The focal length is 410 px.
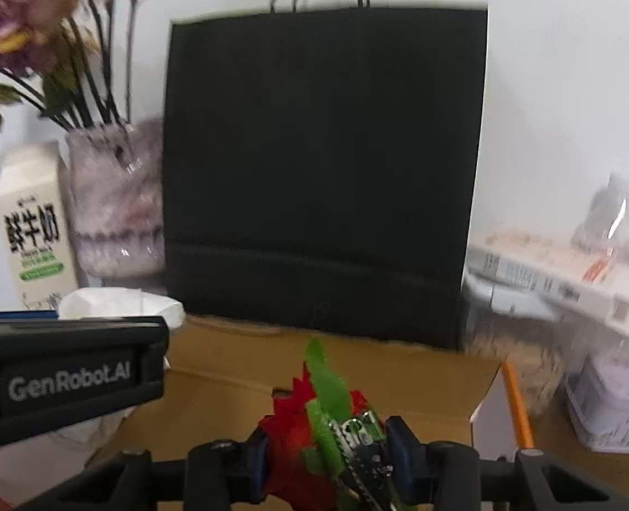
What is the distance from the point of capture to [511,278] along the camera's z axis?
0.914 ft

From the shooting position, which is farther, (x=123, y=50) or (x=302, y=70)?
(x=123, y=50)

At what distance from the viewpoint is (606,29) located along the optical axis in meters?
0.274

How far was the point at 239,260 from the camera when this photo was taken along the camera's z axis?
1.088 ft

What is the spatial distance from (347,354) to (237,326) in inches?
3.71

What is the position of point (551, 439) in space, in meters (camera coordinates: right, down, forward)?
(0.204, 0.150, 0.283)

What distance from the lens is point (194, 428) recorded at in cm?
30.1

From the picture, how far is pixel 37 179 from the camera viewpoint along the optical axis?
1.078ft

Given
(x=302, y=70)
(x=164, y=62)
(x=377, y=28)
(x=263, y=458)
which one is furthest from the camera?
(x=164, y=62)

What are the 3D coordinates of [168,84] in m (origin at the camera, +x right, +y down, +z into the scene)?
(-0.120, -0.146, 0.306)

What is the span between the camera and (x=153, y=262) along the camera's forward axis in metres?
0.361

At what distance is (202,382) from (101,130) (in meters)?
0.247

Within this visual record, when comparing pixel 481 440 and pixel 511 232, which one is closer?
pixel 481 440

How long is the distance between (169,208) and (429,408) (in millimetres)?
278

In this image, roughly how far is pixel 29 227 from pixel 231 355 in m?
0.240

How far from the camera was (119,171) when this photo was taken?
328mm

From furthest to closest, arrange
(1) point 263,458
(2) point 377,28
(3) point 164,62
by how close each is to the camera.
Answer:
(3) point 164,62 > (2) point 377,28 > (1) point 263,458

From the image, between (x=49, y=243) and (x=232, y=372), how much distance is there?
0.741ft

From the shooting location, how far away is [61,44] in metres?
0.255

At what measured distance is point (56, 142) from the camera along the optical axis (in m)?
0.353

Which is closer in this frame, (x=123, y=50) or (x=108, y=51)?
(x=108, y=51)

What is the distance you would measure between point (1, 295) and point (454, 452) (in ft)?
2.770

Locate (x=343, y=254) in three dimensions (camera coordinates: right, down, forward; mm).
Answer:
(21, -1, 304)
